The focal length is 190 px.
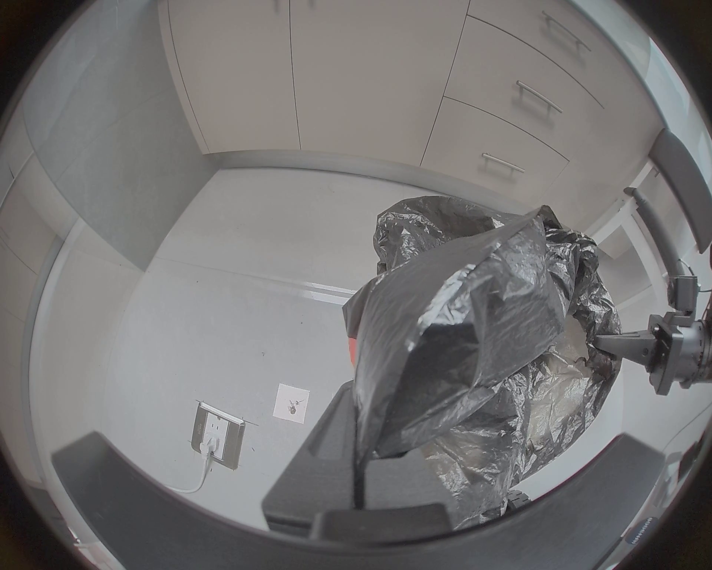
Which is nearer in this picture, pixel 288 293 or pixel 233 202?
pixel 288 293

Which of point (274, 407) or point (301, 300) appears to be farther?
point (301, 300)

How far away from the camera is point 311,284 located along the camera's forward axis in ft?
1.454

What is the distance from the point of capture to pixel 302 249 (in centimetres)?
48.3

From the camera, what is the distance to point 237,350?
14.25 inches

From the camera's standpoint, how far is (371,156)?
51.4cm

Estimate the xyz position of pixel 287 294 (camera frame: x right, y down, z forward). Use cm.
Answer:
(-15.7, 2.1, 42.7)

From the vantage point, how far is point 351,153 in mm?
513

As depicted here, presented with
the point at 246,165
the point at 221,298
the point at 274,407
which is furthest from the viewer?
the point at 246,165

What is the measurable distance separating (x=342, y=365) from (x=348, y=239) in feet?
1.033

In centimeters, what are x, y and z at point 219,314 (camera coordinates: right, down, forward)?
(-32.2, 6.9, 39.0)

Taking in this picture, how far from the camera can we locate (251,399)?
12.70 inches

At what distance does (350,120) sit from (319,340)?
1.860ft

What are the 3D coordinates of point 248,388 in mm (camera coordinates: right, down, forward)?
(-221, 210, 331)

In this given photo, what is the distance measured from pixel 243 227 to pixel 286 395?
46.6 centimetres

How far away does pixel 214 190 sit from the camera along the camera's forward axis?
570 millimetres

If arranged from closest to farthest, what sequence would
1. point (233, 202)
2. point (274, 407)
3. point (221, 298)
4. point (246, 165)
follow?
point (274, 407) < point (221, 298) < point (233, 202) < point (246, 165)

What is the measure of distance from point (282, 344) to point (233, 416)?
0.618ft

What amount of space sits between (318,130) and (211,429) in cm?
79.4

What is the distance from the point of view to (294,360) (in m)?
0.367

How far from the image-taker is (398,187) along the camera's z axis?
0.627 meters

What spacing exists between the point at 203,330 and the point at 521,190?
1016 mm

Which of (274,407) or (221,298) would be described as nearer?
(274,407)
